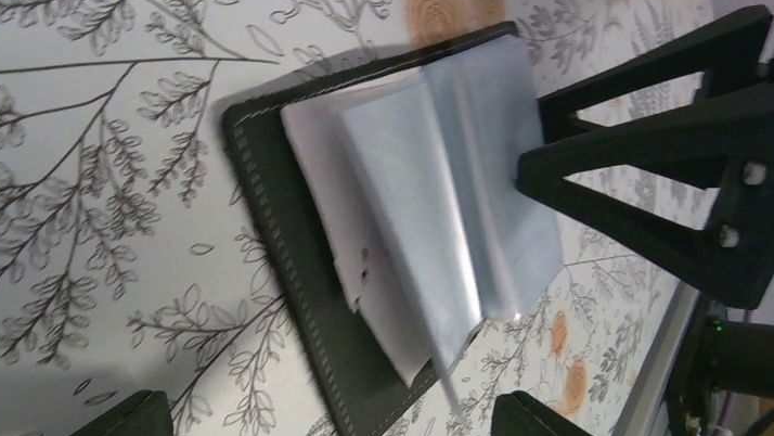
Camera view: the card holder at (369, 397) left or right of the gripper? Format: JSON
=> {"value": "right"}
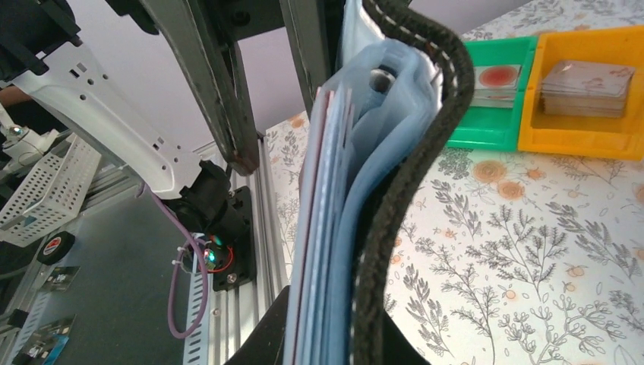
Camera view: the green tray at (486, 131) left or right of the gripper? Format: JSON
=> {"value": "right"}
